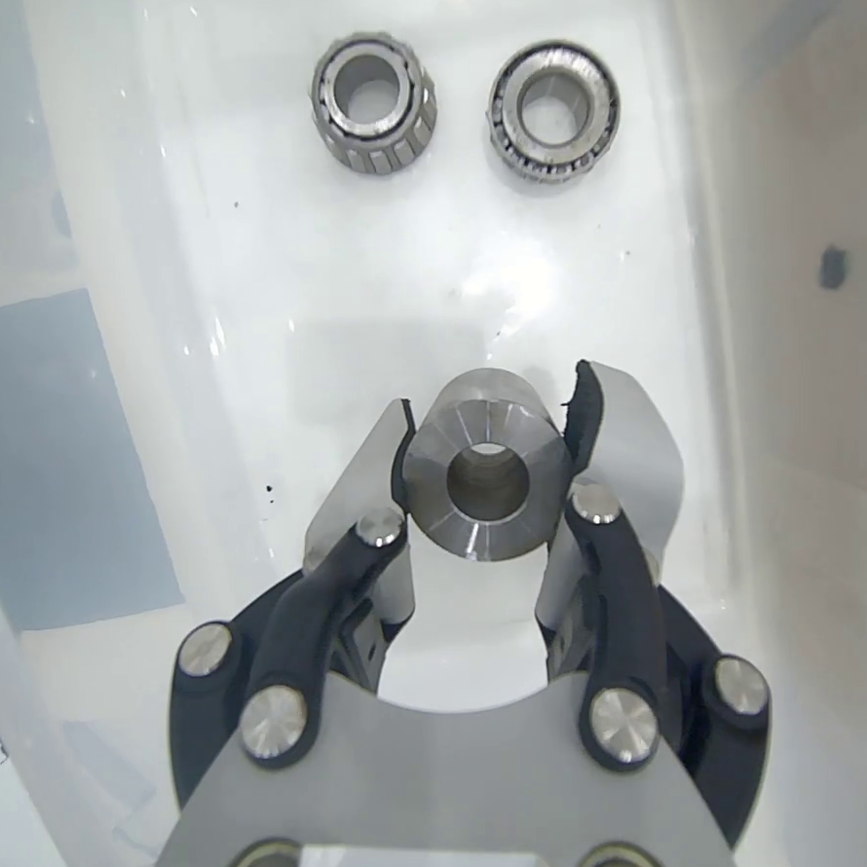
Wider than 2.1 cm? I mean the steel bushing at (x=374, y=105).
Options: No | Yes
Yes
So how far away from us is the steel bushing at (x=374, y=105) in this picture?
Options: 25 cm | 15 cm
15 cm
